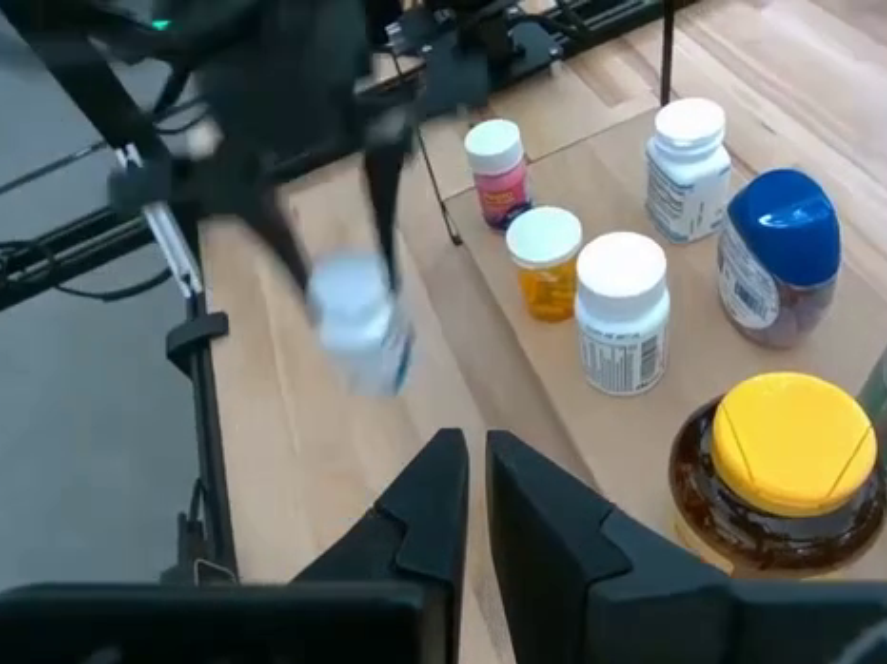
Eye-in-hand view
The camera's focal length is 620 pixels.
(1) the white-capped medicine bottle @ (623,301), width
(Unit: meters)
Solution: Around 0.046 m, I'd say.
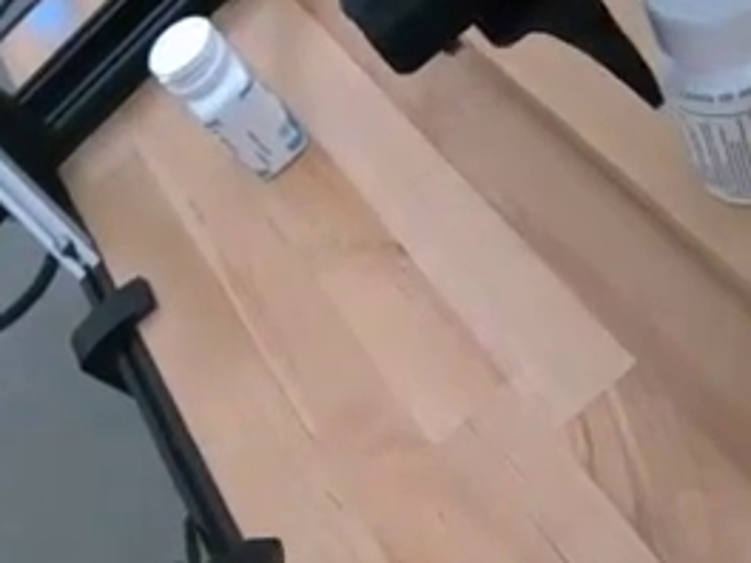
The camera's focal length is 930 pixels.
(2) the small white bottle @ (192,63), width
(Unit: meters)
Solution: Around 0.036 m, I'd say.
